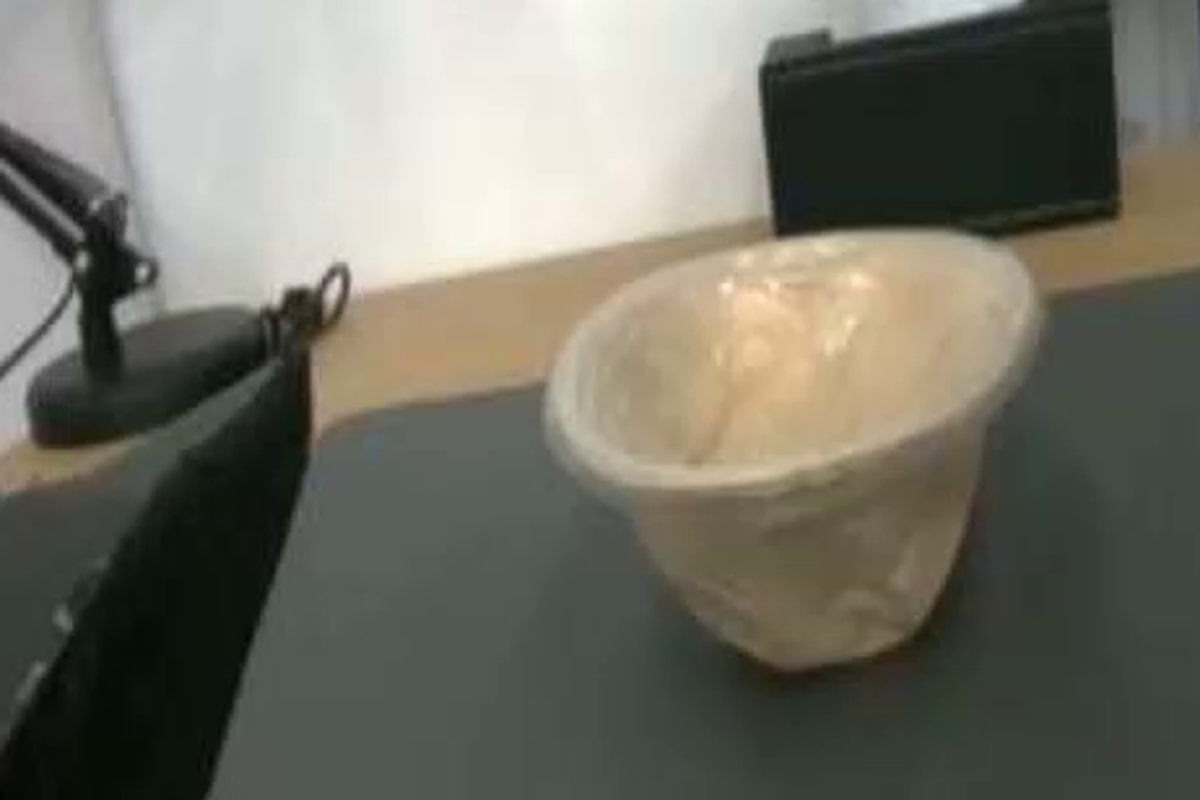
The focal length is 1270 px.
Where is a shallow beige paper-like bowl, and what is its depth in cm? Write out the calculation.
Position in the image: (777, 406)
Edges: (572, 337), (975, 490)
Size in pixels = √((975 − 572)² + (490 − 337)²) = 431 px
Actual size ≈ 14.0 cm
Depth = focal length × actual size / size in pixels = 1270 × 14.0 / 431 = 41.3 cm
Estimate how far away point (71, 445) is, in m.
0.74
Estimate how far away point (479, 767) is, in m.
0.38
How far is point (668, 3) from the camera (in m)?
0.87
